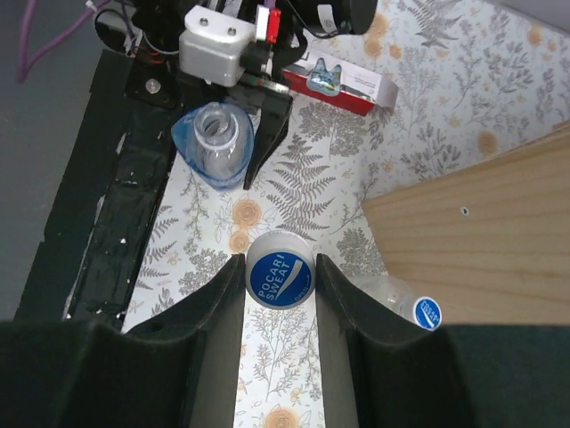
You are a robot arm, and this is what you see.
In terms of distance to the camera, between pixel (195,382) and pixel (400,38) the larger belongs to pixel (400,38).
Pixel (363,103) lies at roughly 50 cm from the camera.
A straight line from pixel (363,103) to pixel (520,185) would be 29 cm long.
